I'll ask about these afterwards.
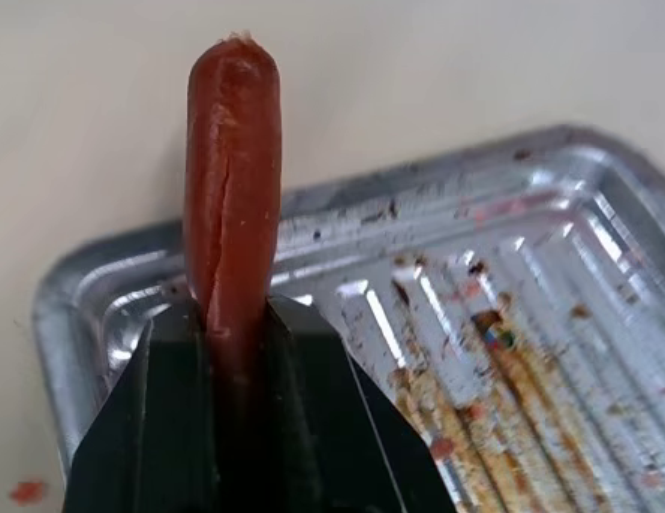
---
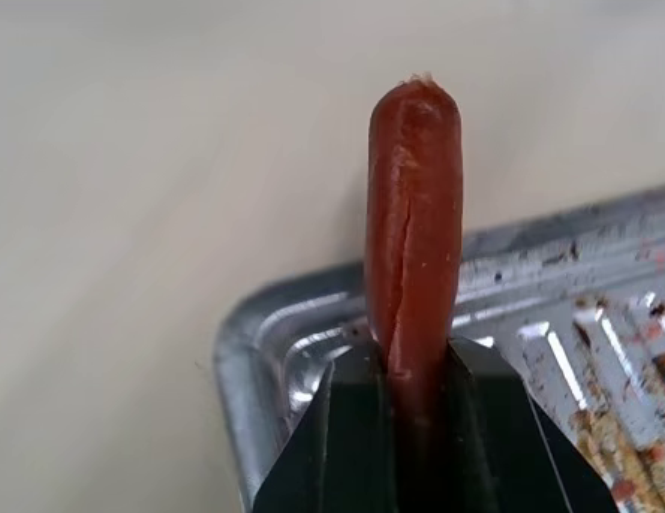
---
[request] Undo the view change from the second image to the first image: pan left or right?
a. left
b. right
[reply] a
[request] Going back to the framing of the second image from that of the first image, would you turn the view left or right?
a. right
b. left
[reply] b
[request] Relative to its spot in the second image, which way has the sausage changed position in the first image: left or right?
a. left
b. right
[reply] a
